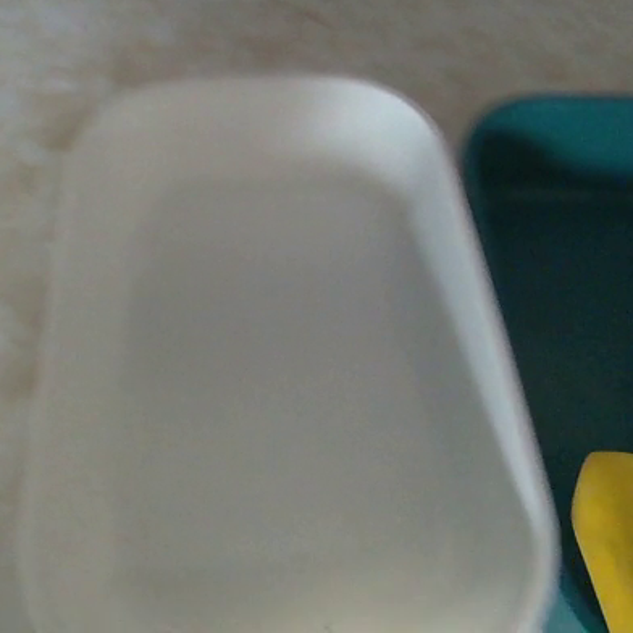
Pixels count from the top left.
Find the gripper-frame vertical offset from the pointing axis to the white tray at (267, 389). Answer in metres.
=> 0.109 m down.
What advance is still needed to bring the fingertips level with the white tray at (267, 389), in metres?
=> 0.160 m.
